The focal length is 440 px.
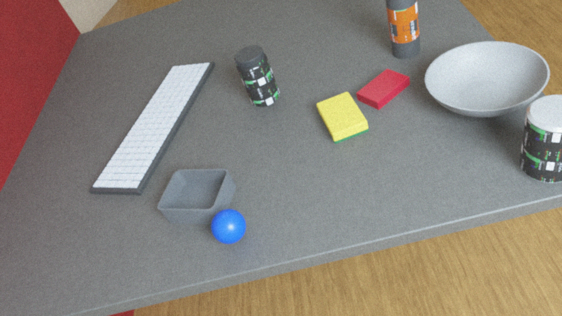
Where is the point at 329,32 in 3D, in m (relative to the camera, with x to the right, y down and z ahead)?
(0.122, -0.314, 1.097)

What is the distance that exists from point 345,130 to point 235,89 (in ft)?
1.150

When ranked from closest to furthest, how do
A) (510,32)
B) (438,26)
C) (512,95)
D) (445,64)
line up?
(512,95) → (445,64) → (438,26) → (510,32)

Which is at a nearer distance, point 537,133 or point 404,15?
point 537,133

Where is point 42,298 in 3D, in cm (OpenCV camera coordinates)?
(-41.5, 24.4, 76.0)

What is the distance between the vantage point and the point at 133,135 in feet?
3.295

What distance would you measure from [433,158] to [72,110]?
37.89 inches

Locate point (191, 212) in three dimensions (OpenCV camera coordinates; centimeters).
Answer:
(-15.4, 9.3, 75.1)

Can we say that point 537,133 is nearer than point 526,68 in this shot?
Yes

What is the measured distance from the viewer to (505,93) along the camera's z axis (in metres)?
0.777

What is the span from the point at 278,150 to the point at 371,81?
25.3 centimetres

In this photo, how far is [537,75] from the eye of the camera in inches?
29.41

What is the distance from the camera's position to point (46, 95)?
129.4 cm

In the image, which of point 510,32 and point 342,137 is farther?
point 510,32

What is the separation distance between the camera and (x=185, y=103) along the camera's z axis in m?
1.031

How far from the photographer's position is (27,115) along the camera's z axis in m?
1.190

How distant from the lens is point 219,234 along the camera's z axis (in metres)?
0.690

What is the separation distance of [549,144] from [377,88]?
34.8 cm

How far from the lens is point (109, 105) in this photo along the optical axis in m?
1.162

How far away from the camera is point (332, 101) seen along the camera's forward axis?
0.866 metres

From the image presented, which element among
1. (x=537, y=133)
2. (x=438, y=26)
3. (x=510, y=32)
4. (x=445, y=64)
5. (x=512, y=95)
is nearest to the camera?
(x=537, y=133)

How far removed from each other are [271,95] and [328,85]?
12.5 centimetres

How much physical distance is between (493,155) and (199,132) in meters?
0.587
